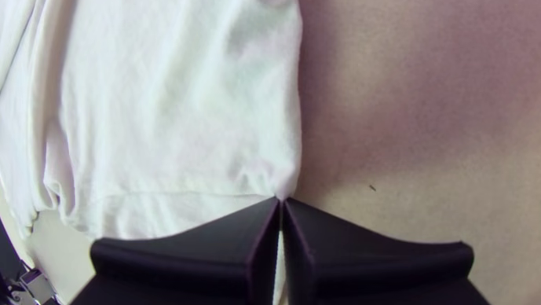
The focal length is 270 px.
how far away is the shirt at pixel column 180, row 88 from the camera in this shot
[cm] approximately 11.5 cm
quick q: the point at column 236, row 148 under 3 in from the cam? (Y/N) N
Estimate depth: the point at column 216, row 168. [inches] approximately 4.8 in
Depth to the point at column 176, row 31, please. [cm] approximately 10.6 cm
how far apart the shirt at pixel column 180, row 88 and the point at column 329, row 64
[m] approximately 0.066 m
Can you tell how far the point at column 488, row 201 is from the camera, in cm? approximately 9.3 cm
